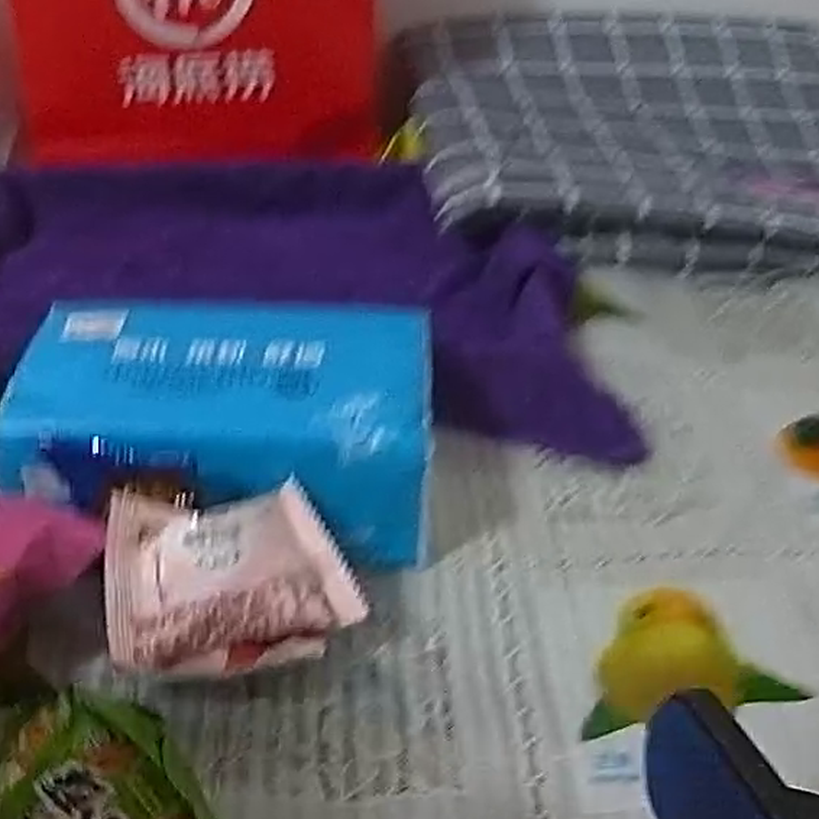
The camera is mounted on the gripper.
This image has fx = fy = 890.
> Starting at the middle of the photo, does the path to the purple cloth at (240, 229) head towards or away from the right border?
away from
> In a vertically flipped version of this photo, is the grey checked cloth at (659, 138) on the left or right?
right
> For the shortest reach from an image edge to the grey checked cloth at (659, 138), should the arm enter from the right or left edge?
right
